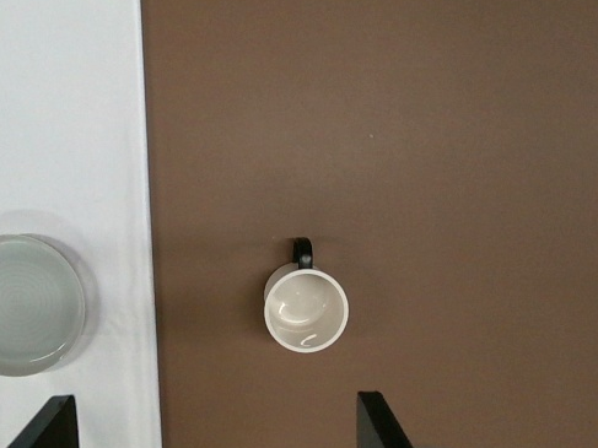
1. Along the line the hand is pointing, how far ahead of the fingertips does the black mug handle lie (cm)?
Around 41.5 centimeters to go.
2. Would you need to slide right to line up with the black mug handle? Reply YES or NO.
YES.
